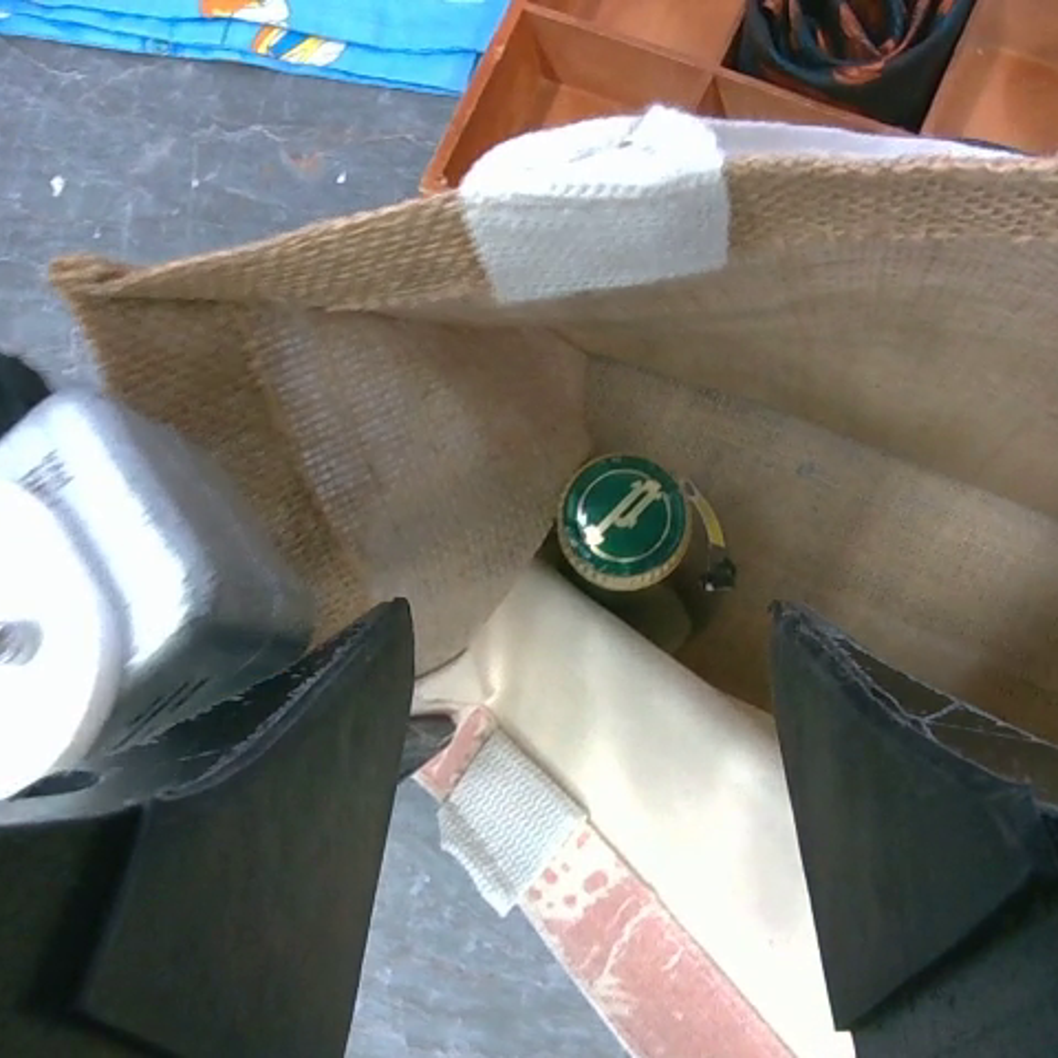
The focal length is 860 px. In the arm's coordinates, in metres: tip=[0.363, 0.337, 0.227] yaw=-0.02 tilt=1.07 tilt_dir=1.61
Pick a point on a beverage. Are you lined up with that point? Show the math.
Beverage: at (624, 519)
Spot straight below the gripper: (620, 645)
Offset right in the picture ~ 0.005 m
Offset up in the picture ~ 0.023 m
Picture right, in the arm's axes = (cos(yaw), sin(yaw)) = (cos(-0.02), sin(-0.02)) = (1.000, -0.020)
Picture up, in the arm's axes = (-sin(yaw), cos(yaw)) = (0.020, 1.000)
Move = offset right * picture right + offset up * picture up = 0.005 * (1.000, -0.020) + 0.023 * (0.020, 1.000) = (0.005, 0.023) m
Goal = tip + move = (0.363, 0.337) + (0.005, 0.023) = (0.368, 0.360) m
Distance to move = sqrt(0.005**2 + 0.023**2) = 0.024 m
Lined up (within 0.02 m)? 0.024 >= 0.02, so no
